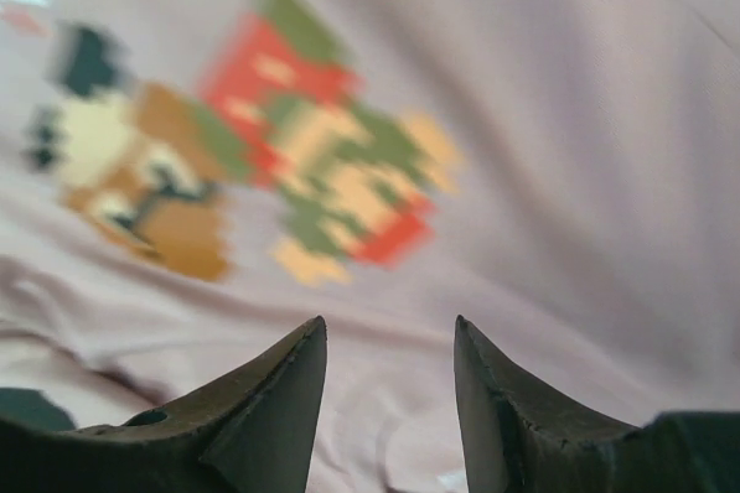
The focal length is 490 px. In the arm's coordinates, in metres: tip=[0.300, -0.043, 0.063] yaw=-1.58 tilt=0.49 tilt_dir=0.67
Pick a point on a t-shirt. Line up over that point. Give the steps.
T-shirt: pixel (548, 160)
Going straight down, the gripper lands at: (434, 258)
Offset right in the image: about 0.038 m
Offset up in the image: about 0.043 m
Image right, in the arm's axes = (cos(yaw), sin(yaw)) = (cos(-1.58), sin(-1.58)) = (-0.009, -1.000)
Image up, in the arm's axes = (-sin(yaw), cos(yaw)) = (1.000, -0.009)
Move = offset right * image right + offset up * image up = 0.038 * (-0.009, -1.000) + 0.043 * (1.000, -0.009) = (0.043, -0.038) m
Goal = tip + move = (0.300, -0.043) + (0.043, -0.038) = (0.343, -0.081) m
Length of the move = sqrt(0.043^2 + (-0.038)^2) = 0.057 m
Lined up before moving (within 0.02 m)? 0.057 >= 0.02, so no
